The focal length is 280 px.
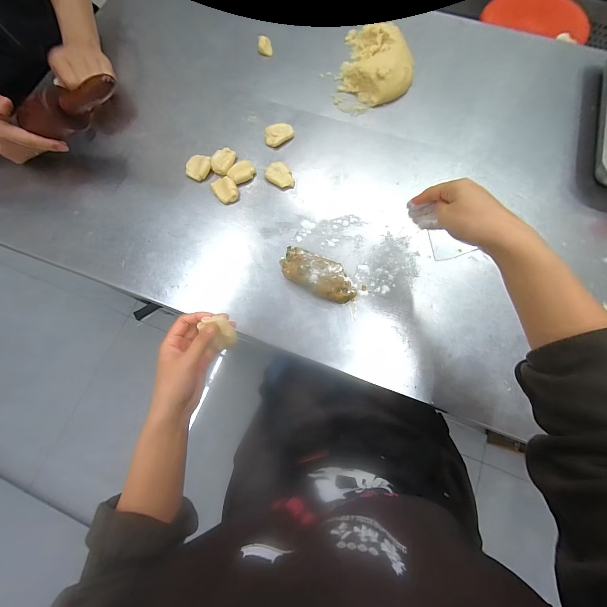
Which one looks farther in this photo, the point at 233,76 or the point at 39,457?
the point at 39,457

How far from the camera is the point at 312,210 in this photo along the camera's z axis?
0.482 m

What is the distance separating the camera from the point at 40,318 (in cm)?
120.5

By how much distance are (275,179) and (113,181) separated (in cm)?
29.7

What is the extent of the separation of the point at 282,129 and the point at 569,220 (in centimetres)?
51.9

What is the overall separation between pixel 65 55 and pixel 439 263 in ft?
2.339

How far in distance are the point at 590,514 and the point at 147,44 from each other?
100.9 centimetres

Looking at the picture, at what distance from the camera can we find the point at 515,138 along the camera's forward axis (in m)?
0.514

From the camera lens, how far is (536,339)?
0.257 m

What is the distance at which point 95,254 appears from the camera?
1.530 feet

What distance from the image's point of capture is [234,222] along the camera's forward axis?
483mm

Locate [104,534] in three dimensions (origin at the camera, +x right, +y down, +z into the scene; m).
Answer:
(-0.197, 0.229, 0.279)

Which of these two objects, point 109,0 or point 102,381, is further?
point 102,381

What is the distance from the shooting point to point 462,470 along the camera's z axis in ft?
1.514

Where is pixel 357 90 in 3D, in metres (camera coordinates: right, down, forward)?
(0.105, -0.411, 0.543)

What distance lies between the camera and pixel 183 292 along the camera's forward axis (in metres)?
0.448

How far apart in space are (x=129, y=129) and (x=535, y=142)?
29.79 inches

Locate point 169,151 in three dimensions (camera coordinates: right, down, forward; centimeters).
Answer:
(-24.7, -28.0, 51.9)

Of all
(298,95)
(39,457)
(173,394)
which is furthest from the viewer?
(39,457)

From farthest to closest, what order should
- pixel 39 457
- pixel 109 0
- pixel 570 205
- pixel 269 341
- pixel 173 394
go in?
pixel 39 457
pixel 109 0
pixel 570 205
pixel 269 341
pixel 173 394

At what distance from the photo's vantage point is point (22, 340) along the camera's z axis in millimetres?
1199

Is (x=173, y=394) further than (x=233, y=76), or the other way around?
(x=233, y=76)

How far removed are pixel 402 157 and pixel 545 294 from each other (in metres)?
0.370
